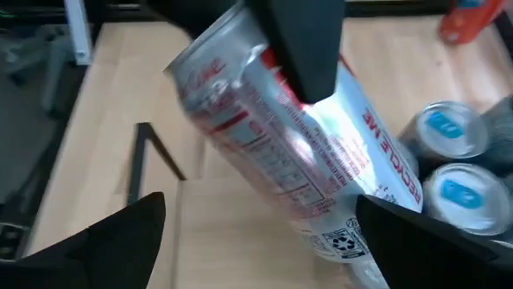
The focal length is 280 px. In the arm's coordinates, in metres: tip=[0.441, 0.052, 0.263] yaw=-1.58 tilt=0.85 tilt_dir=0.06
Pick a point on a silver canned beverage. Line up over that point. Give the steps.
Silver canned beverage: at (280, 138)
Where the gripper would land: (268, 203)
Offset right in the image ≈ 0.004 m
Offset up in the image ≈ 0.014 m
Image right, in the arm's axes = (cos(yaw), sin(yaw)) = (cos(-1.58), sin(-1.58)) = (-0.009, -1.000)
Image up, in the arm's axes = (-sin(yaw), cos(yaw)) = (1.000, -0.009)
Move = offset right × image right + offset up × image up = 0.004 × (-0.009, -1.000) + 0.014 × (1.000, -0.009) = (0.014, -0.004) m
New position = tip + move = (0.441, 0.052) + (0.014, -0.004) = (0.455, 0.048) m
Distance to move = √(0.014² + (-0.004)²) = 0.015 m
Lined up already (within 0.02 m)? 0.015 < 0.02, so yes
